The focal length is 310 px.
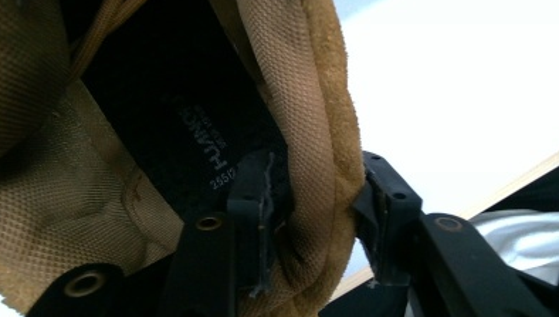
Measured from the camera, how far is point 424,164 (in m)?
0.225

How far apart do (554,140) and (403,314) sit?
0.219m

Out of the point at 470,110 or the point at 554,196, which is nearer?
the point at 470,110

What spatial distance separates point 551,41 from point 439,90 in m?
0.092

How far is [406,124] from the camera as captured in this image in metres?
0.218

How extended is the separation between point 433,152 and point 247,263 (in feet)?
0.631

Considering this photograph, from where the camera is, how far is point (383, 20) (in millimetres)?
204

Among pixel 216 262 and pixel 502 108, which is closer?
pixel 216 262

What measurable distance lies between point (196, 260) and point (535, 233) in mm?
361

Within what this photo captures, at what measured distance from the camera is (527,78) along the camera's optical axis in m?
0.222

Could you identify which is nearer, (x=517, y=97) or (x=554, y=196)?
(x=517, y=97)

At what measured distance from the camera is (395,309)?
1.061 feet

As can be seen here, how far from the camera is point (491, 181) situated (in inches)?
9.17

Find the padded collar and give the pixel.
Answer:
(325, 132)

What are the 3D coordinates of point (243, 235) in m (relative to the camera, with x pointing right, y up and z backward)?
(-0.009, -0.019, -0.076)

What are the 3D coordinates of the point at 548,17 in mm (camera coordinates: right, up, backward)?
(193, 101, -217)

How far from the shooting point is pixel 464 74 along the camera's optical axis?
21.7cm

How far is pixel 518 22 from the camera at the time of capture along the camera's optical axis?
0.705ft
